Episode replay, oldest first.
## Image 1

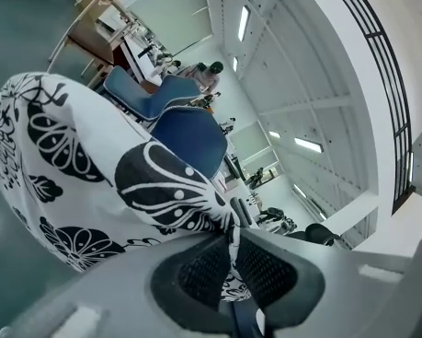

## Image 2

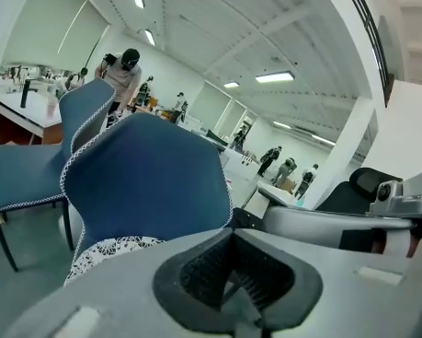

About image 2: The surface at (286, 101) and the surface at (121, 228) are four hundred seventy-six centimetres apart.
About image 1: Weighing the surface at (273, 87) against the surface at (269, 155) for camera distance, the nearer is the surface at (273, 87).
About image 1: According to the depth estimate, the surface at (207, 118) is seventy-seven centimetres from the camera.
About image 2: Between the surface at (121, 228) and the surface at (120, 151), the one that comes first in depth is the surface at (120, 151).
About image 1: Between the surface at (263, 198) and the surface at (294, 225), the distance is one hundred seventy-four centimetres.
